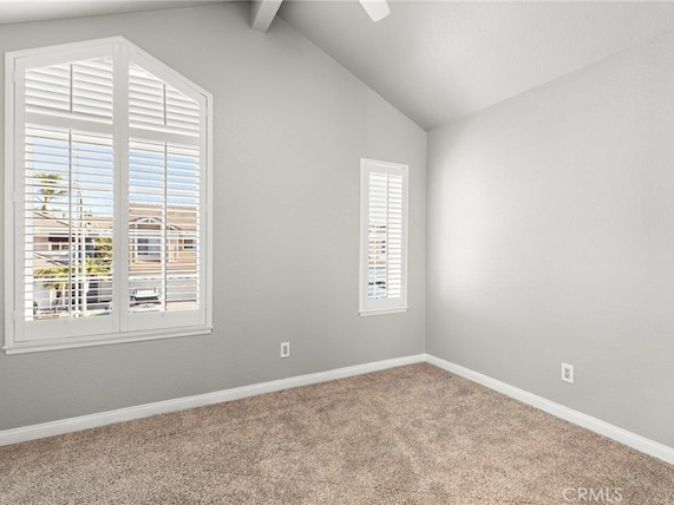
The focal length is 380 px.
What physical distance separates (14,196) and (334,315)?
2.42 meters

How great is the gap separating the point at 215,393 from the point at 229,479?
3.33ft

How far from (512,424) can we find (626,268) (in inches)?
49.1

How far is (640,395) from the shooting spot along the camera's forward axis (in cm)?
225

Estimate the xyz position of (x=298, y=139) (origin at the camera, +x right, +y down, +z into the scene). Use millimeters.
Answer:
(-334, -967, 3229)

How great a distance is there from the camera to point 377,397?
3.02m

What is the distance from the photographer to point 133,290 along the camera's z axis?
2602mm

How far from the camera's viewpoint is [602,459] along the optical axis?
7.01 feet

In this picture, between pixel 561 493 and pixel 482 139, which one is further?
pixel 482 139

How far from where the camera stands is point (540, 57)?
255 centimetres

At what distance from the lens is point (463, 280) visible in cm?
351

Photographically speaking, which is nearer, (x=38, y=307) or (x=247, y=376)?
(x=38, y=307)

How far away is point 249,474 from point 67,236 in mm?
1821

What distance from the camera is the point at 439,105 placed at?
11.3 feet

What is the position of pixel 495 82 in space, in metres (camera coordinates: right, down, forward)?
(1.22, -1.32, 2.91)

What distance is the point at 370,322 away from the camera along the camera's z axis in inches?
143

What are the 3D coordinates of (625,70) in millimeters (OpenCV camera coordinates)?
(1750, -1108, 2284)

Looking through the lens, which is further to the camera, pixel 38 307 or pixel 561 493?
pixel 38 307

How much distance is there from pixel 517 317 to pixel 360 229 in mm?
1530

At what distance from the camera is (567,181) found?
8.61ft

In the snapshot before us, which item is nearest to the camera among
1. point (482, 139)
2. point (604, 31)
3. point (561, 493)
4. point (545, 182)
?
point (561, 493)

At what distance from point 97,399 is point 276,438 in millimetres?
1235

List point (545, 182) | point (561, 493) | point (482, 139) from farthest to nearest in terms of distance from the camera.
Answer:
point (482, 139) > point (545, 182) > point (561, 493)
